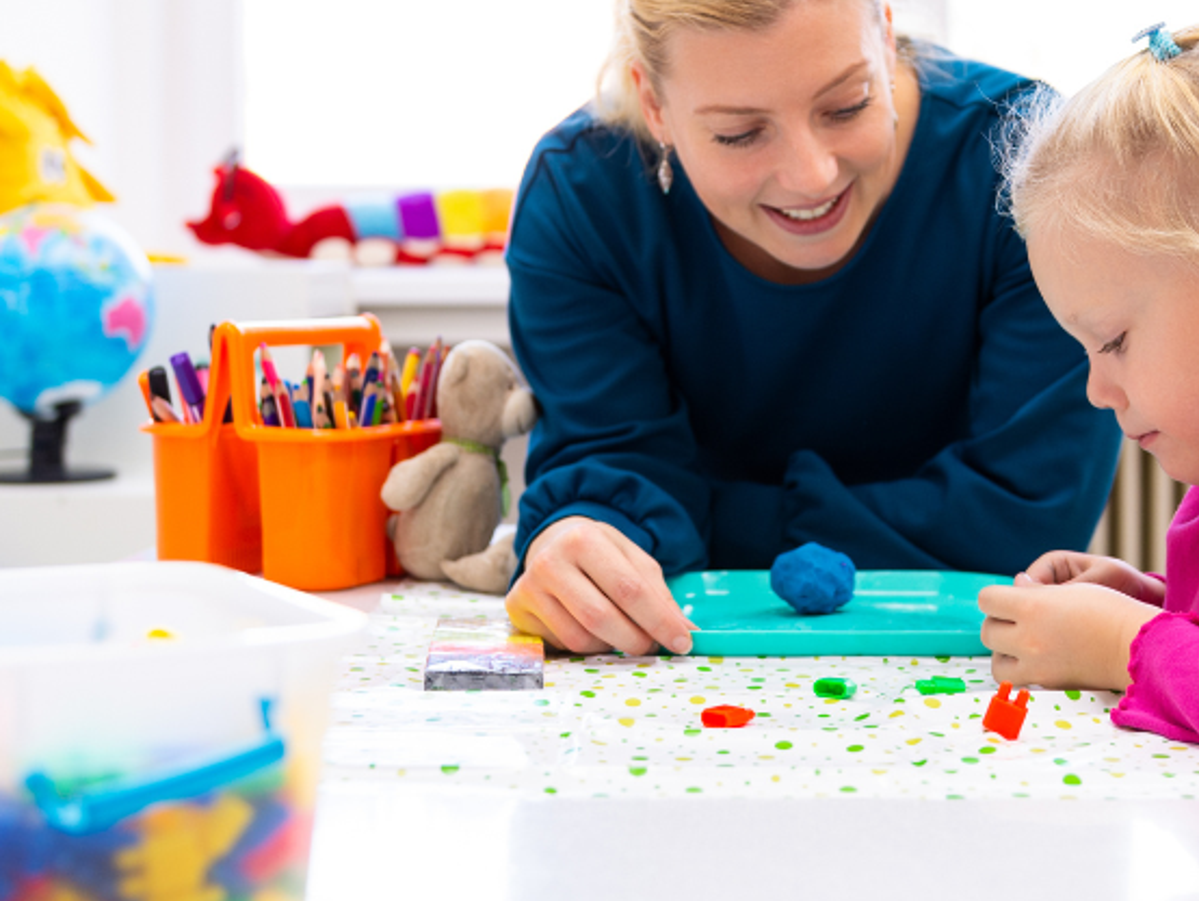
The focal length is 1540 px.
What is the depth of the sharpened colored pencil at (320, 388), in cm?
111.8
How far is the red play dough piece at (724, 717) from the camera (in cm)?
73.3
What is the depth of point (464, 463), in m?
1.14
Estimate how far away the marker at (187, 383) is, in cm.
114.3
